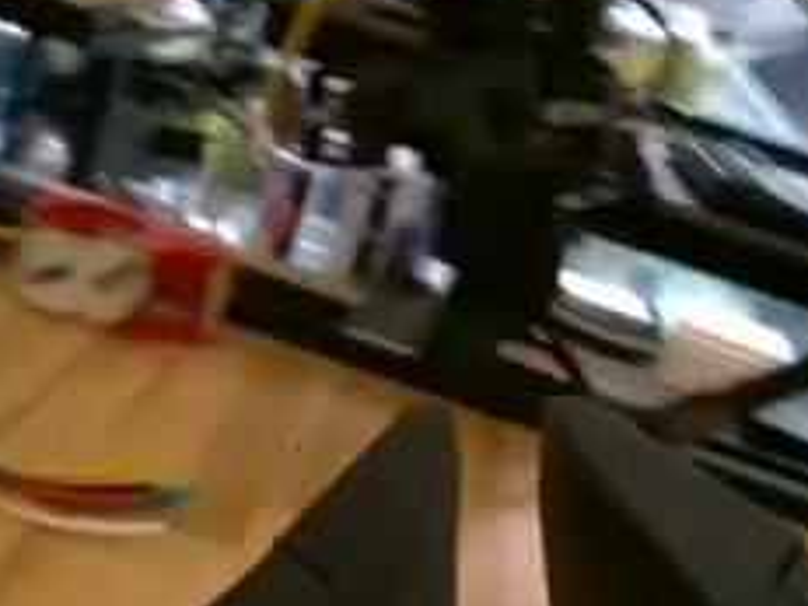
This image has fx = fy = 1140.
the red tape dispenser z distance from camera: 70 centimeters
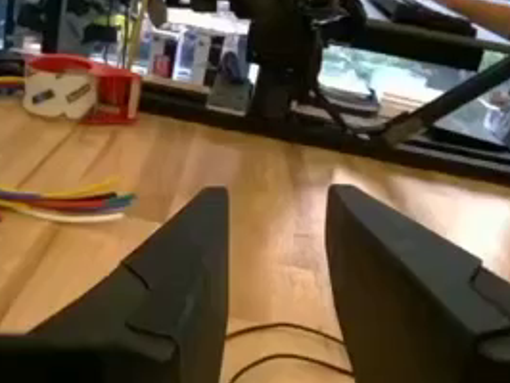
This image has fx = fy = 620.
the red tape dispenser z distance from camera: 71 centimeters
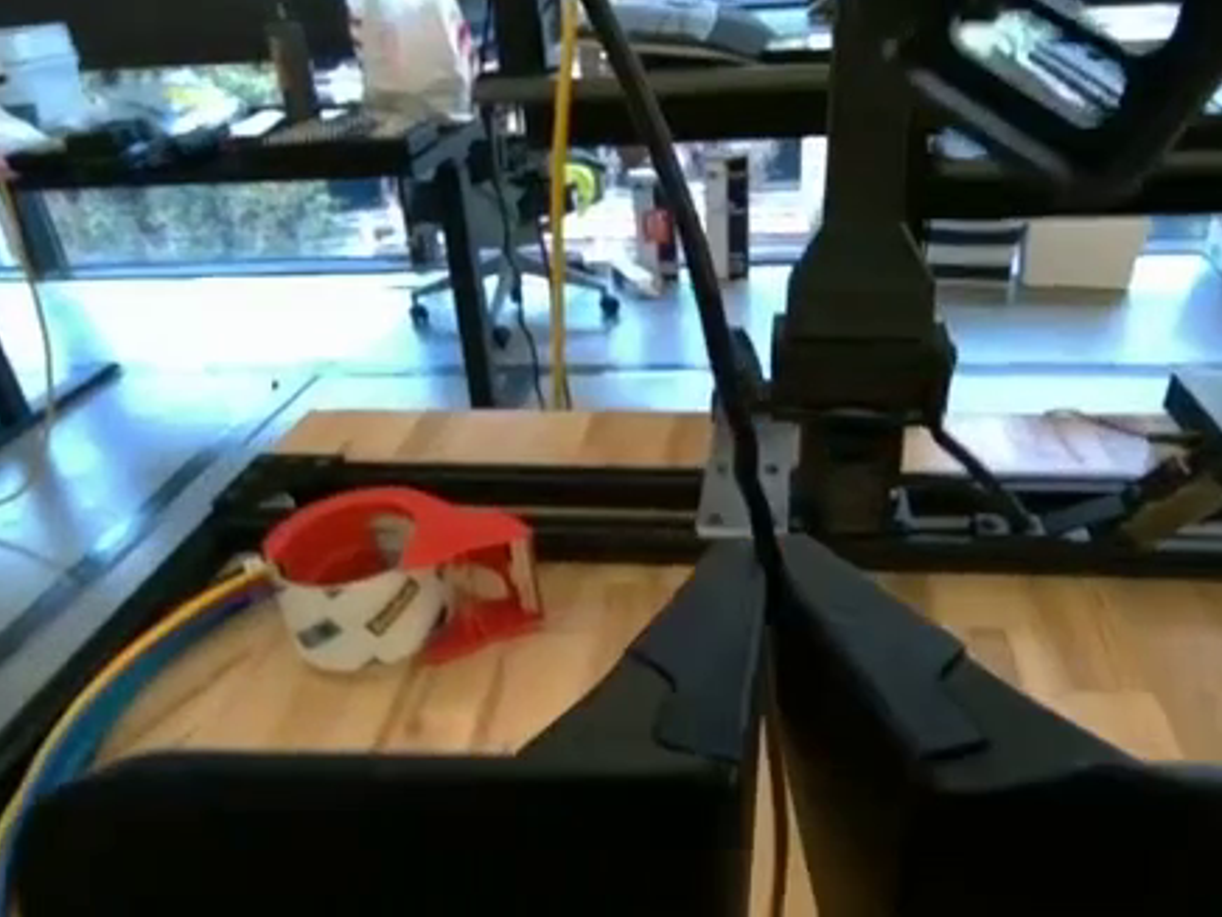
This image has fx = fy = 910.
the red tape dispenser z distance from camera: 43 centimeters
